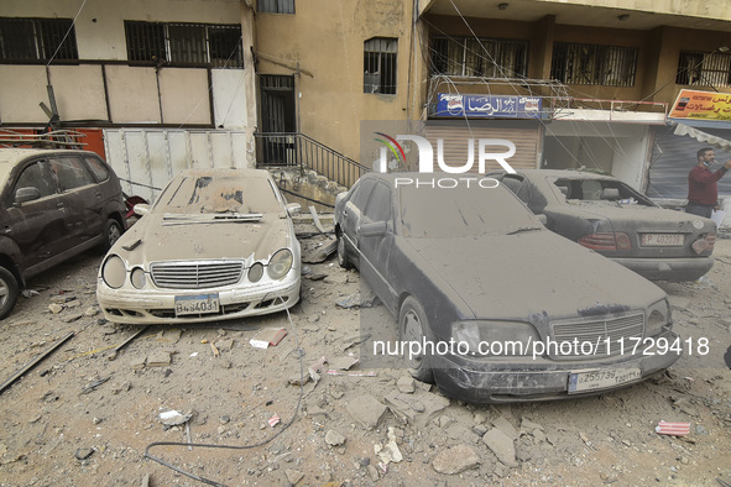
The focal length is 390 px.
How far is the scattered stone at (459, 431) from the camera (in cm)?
247.7
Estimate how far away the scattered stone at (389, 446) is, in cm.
233.8
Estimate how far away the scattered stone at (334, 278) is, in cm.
522.7
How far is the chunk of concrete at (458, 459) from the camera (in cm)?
225.4
